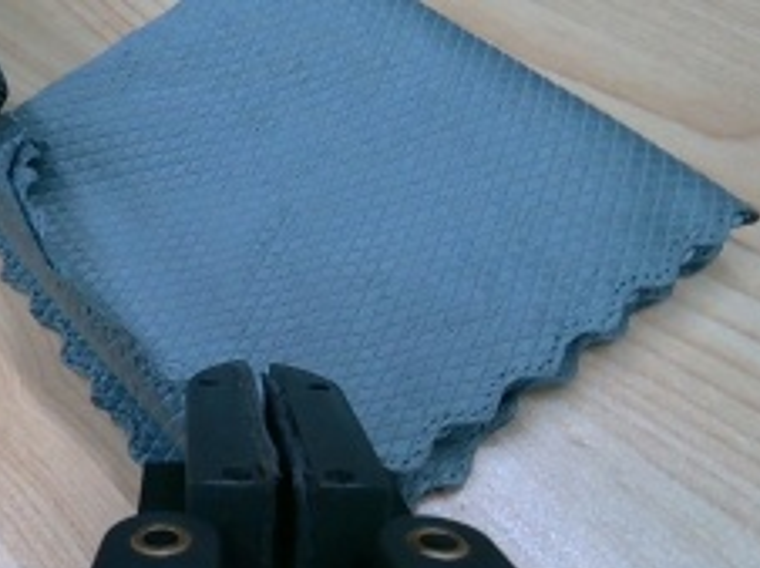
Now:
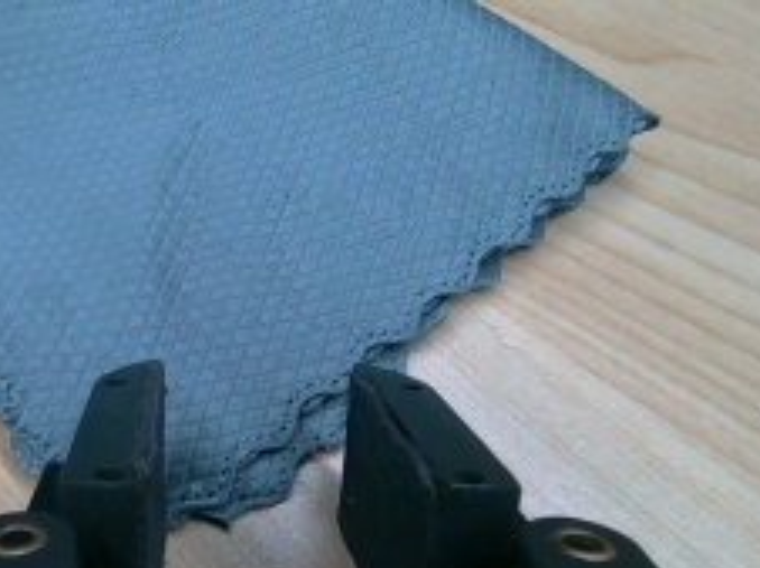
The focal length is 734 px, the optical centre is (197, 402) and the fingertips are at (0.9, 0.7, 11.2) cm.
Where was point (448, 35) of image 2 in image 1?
[539, 121]
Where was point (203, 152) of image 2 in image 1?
[290, 236]
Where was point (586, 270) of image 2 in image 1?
[667, 364]
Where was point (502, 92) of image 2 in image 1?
[594, 180]
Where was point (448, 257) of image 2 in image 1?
[533, 341]
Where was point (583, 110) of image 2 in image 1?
[679, 202]
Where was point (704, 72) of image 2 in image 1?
out of view
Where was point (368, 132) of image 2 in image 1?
[455, 216]
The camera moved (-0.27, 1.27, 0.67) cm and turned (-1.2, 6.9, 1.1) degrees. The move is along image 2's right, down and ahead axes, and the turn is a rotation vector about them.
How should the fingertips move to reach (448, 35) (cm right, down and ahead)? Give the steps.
Match in image 1: (539, 121)
Lens distortion: small
Without the rotation = (539, 121) rotated by (1.2, -6.9, -1.1) degrees = (434, 111)
Shift in y = 111 - 35 = 76 px
Pixels from centre = 111 - 402 = -291 px
Depth = (focal length * move down - pixels from centre * move ahead) / shift = (734 * 1.27 - (-291) * 0.67) / 76 = (932.18 - (-194.97)) / 76 = 1127.15 / 76 = 14.8 cm
Right of the camera = (x - centre x) * depth / focal length = (448 - 197) * 14.8 / 734 = 5.1 cm
Down from the camera = (y - centre y) * depth / focal length = (35 - 402) * 14.8 / 734 = -7.4 cm
Offset = (right, down, depth) - fingertips = (5.1, -7.4, 14.8) - (0.9, 0.7, 11.2) = (4.2, -8.1, 3.6) cm
If I closed now, would that point be between the fingertips? no
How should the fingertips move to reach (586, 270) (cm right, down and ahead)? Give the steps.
Match in image 1: (667, 364)
Lens distortion: small
Without the rotation = (667, 364) rotated by (1.2, -6.9, -1.1) degrees = (550, 344)
Shift in y = 344 - 270 = 74 px
Pixels from centre = 344 - 402 = -58 px
Depth = (focal length * move down - pixels from centre * move ahead) / shift = (734 * 1.27 - (-58) * 0.67) / 74 = (932.18 - (-38.86)) / 74 = 971.04 / 74 = 13.1 cm
Right of the camera = (x - centre x) * depth / focal length = (586 - 197) * 13.1 / 734 = 6.9 cm
Down from the camera = (y - centre y) * depth / focal length = (270 - 402) * 13.1 / 734 = -2.4 cm
Offset = (right, down, depth) - fingertips = (6.9, -2.4, 13.1) - (0.9, 0.7, 11.2) = (6.0, -3.1, 1.9) cm
If I closed now, would that point be between the fingertips? no
